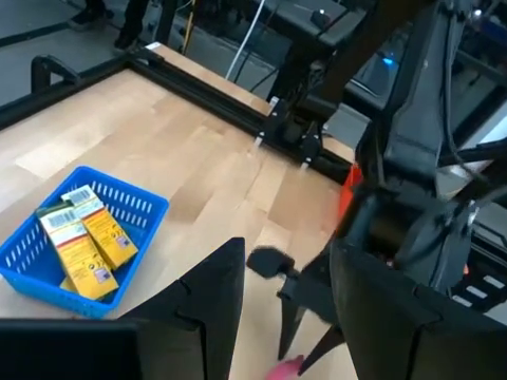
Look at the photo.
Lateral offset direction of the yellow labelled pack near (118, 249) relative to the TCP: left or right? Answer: Easy: left.
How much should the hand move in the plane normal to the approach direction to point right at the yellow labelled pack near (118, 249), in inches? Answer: It's 6.4in left and 5.2in down.
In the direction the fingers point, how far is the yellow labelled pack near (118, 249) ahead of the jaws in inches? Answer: Approx. 9.3in.
